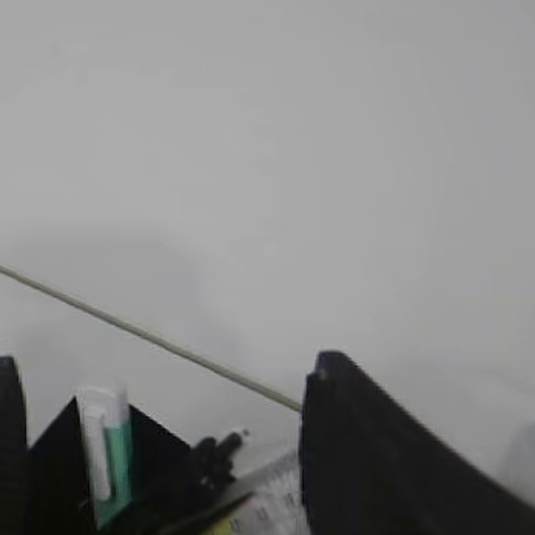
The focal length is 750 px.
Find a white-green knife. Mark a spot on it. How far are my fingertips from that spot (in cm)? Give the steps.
Where the fingertips would meet: at (160, 376), depth ≈ 12.1 cm
White-green knife: at (105, 446), depth ≈ 22.4 cm
Ahead = object depth - fingertip depth = 22.4 - 12.1 = 10.3 cm
Right of the fingertips ≈ -1.7 cm
Down from the fingertips ≈ 4.2 cm
Total distance = √(ahead² + right² + down²) = √(10.3² + (-1.7)² + 4.2²) = 11.3 cm
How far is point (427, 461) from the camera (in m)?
0.086
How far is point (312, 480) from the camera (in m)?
0.114
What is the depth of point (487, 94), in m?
0.478
